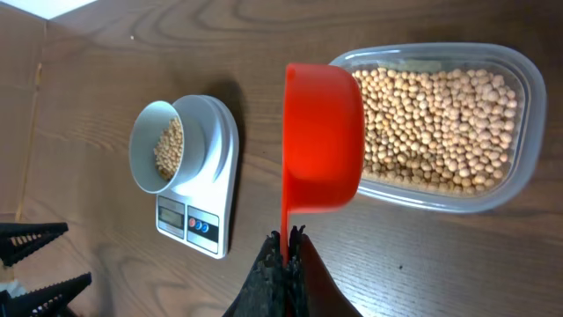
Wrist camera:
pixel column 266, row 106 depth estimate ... 376 millimeters
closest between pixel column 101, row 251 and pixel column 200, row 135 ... pixel column 200, row 135
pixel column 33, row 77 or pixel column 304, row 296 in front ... pixel column 304, row 296
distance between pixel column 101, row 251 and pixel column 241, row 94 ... 465 millimeters
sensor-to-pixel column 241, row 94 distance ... 402 millimeters
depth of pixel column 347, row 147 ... 90 millimeters
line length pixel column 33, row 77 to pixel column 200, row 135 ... 830 millimeters
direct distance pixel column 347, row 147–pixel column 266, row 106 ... 295 millimeters
